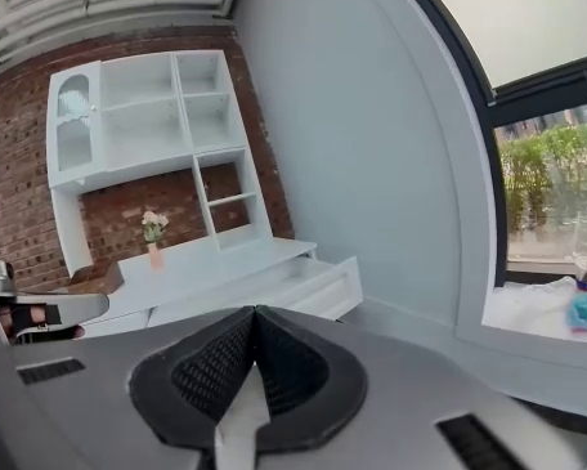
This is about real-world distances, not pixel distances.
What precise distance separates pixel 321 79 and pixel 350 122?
11.14 inches

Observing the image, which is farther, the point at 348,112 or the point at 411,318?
the point at 411,318

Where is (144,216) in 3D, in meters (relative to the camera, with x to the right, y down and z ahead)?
(-0.768, -0.078, 0.826)

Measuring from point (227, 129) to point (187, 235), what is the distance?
2.324ft

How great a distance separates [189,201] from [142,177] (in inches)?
12.56

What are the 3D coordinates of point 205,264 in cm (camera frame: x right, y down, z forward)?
(-36.1, 13.0, 75.4)

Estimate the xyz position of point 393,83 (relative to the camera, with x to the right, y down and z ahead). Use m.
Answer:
(0.381, -0.520, 0.553)

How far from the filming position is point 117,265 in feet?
2.11

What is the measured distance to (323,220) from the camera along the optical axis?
45.02 inches

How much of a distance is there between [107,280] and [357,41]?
1360mm

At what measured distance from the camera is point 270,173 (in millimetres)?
1340

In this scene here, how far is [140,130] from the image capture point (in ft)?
2.63

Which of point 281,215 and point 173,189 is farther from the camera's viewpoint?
point 281,215

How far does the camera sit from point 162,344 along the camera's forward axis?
0.196ft

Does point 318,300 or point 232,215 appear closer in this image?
point 318,300

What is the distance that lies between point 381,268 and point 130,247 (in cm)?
134.5

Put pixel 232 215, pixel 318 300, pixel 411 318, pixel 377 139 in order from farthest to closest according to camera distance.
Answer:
pixel 232 215, pixel 411 318, pixel 377 139, pixel 318 300

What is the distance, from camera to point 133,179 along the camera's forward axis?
0.82 meters

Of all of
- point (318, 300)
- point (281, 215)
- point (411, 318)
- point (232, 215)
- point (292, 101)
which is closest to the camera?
point (318, 300)

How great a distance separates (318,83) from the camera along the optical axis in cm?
79.7

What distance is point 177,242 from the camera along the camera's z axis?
1.03 meters

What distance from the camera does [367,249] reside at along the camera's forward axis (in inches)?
37.05

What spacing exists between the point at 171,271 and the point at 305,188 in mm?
873
